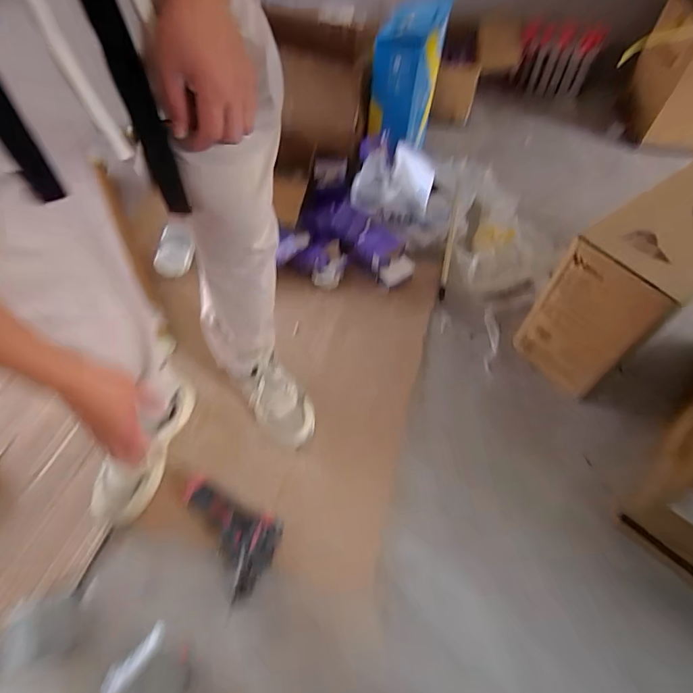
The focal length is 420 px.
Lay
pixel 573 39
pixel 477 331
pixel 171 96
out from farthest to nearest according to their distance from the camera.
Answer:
pixel 573 39, pixel 477 331, pixel 171 96

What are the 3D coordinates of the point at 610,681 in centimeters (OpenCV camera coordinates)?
(43.9, 55.7, 70.4)

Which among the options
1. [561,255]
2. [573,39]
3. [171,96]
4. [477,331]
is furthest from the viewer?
[573,39]

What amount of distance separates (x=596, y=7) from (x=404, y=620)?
207.7 centimetres

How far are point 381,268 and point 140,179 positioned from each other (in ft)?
2.810

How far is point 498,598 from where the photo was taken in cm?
75.5

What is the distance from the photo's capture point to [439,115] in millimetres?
1597

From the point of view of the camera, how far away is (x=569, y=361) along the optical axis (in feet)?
3.069

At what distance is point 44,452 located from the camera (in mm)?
871

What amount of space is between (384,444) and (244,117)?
0.656m

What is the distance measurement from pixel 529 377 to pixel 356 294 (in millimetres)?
483

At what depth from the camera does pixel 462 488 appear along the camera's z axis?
33.19 inches

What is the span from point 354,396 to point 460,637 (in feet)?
1.590

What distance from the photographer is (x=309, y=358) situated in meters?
1.020

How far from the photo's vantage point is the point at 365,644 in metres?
0.710

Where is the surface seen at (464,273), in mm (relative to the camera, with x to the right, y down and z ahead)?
(321, -198, 1154)

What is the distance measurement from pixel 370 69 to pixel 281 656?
136.0 cm

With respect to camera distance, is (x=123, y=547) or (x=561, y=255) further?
(x=561, y=255)

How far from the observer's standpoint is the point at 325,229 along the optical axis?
1.187 metres

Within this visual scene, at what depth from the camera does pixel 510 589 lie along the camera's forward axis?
2.511 ft

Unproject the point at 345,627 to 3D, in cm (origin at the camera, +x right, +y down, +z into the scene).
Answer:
(-0.2, 48.2, 72.7)

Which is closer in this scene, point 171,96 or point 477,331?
point 171,96

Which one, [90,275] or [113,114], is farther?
[90,275]
